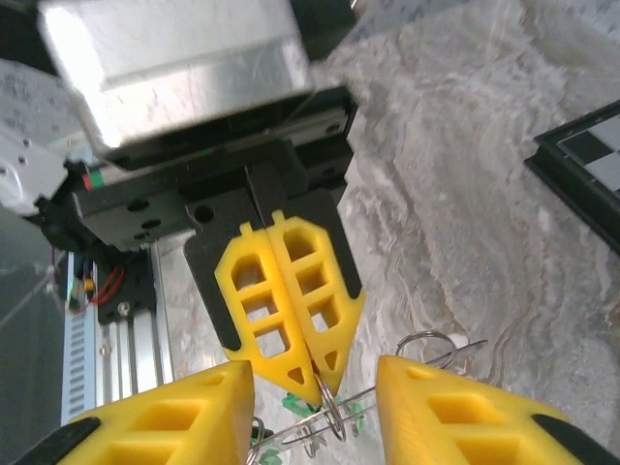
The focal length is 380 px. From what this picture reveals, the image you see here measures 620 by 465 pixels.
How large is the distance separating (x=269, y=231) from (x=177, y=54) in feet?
0.216

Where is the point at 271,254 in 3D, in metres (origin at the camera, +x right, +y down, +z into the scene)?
(-0.013, 0.007, 0.121)

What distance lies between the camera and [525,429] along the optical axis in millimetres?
59

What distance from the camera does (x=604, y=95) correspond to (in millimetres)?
505

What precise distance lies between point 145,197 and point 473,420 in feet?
0.338

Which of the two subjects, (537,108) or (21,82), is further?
(21,82)

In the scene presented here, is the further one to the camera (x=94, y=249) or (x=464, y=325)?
(x=94, y=249)

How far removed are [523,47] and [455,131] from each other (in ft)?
0.678

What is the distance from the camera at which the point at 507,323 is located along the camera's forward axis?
0.377 metres

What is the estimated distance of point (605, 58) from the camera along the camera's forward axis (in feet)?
1.769

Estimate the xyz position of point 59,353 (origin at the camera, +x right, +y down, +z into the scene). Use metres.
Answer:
(-0.301, 0.144, 0.447)

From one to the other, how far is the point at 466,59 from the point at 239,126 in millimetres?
619

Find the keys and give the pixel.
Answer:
(302, 408)

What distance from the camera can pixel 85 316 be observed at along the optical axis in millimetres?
467

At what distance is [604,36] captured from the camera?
0.564 meters

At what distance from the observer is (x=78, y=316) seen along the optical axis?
46.9cm

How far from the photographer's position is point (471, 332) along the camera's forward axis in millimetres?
378

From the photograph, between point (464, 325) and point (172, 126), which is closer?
point (172, 126)
